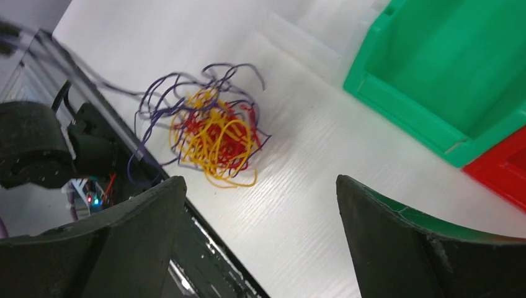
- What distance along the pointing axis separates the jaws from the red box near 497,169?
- 2.9 centimetres
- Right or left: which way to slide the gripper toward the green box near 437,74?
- Right
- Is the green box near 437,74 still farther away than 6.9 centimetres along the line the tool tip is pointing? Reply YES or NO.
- YES
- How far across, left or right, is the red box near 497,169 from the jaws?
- Right: 17.2 centimetres
